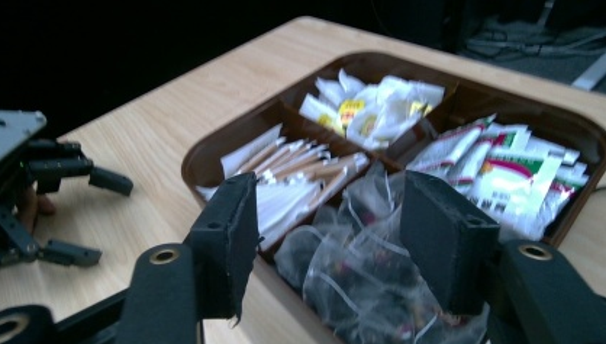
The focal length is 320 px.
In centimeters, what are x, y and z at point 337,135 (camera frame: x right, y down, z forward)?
(3.0, -3.2, 28.2)

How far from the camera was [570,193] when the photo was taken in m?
0.214

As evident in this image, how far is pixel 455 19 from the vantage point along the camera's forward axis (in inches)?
60.31

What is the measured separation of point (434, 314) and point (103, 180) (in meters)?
0.318

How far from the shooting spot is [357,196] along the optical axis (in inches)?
8.81

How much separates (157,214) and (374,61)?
0.933ft

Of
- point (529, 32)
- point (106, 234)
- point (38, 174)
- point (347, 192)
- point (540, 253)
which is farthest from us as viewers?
point (529, 32)

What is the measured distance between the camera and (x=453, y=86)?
1.006 ft

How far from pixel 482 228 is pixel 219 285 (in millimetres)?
60

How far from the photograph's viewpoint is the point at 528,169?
225mm

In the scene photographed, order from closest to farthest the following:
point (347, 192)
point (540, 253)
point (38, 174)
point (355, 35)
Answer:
1. point (540, 253)
2. point (347, 192)
3. point (38, 174)
4. point (355, 35)

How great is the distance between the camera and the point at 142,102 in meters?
0.471

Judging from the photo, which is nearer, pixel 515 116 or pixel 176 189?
pixel 515 116

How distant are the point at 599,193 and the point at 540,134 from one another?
69 mm

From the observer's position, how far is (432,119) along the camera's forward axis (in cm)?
29.8

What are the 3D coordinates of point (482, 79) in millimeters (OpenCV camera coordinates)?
(229, -119, 401)

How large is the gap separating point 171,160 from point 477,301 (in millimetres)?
356

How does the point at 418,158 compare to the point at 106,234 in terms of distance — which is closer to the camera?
the point at 418,158

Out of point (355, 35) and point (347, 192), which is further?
point (355, 35)

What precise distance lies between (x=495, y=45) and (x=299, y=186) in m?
1.897

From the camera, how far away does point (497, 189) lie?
0.225 m

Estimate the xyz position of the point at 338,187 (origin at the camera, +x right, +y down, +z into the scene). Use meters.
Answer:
(0.027, 0.012, 0.236)

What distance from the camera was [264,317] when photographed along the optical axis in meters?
0.231
